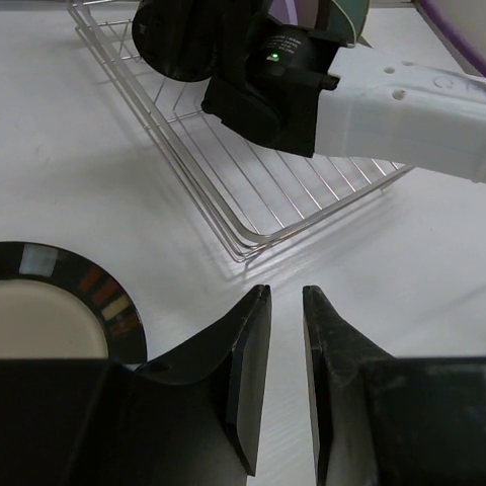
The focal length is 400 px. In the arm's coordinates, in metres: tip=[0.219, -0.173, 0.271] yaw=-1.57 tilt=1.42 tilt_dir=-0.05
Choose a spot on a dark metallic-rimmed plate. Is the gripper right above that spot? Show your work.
Dark metallic-rimmed plate: pixel (76, 278)
Where the gripper would land: (206, 400)
Error right in the picture: about -0.129 m
Error up in the picture: about 0.094 m
Picture right, in the arm's axes = (cos(yaw), sin(yaw)) = (cos(-1.57), sin(-1.57)) = (0.001, -1.000)
Picture up, in the arm's axes = (-sin(yaw), cos(yaw)) = (1.000, 0.001)
Move = error right * picture right + error up * picture up = -0.129 * (0.001, -1.000) + 0.094 * (1.000, 0.001) = (0.094, 0.129) m
Target = tip + move = (0.219, -0.173) + (0.094, 0.129) = (0.313, -0.044) m
Distance to move = sqrt(0.094^2 + 0.129^2) = 0.160 m
Lined up (within 0.02 m)? 0.160 >= 0.02, so no
